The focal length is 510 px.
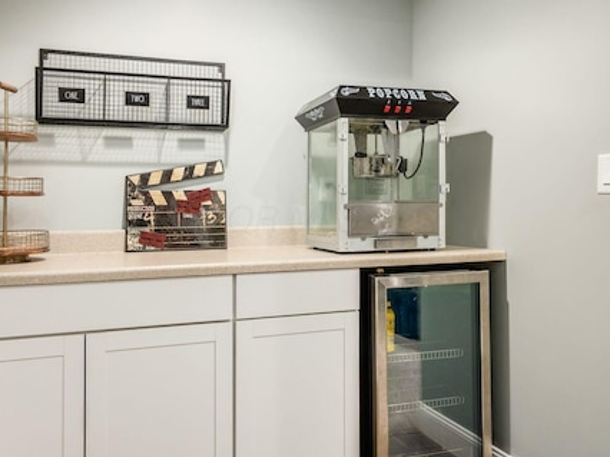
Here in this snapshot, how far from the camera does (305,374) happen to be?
1867 millimetres

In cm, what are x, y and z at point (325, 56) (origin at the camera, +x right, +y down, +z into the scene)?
(10, -87, 258)

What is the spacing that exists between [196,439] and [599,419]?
1340mm

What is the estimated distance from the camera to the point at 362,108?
2036 millimetres

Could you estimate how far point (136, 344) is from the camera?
1638 mm

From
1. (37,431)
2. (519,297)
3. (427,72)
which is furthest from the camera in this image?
(427,72)

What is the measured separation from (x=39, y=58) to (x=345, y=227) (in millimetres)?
1466

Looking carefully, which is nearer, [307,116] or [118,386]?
[118,386]

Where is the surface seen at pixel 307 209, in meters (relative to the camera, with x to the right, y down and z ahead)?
(0.01, -0.09, 2.52)

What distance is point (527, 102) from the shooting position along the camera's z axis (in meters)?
2.05

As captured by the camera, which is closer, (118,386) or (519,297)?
(118,386)

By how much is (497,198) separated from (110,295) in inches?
62.3

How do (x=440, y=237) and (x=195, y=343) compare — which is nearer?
(x=195, y=343)

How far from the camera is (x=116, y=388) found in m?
1.62

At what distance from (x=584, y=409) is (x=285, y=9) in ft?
6.84

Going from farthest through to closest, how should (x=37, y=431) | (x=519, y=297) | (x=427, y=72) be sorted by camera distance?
(x=427, y=72) → (x=519, y=297) → (x=37, y=431)

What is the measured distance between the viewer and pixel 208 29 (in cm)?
234

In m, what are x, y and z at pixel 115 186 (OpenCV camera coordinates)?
(-0.84, -0.18, 2.22)

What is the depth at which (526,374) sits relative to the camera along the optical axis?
2.09m

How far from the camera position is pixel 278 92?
8.18ft

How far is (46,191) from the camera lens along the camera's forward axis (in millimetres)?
2112

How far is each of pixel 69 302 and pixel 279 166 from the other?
49.3 inches

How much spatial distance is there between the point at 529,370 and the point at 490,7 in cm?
149
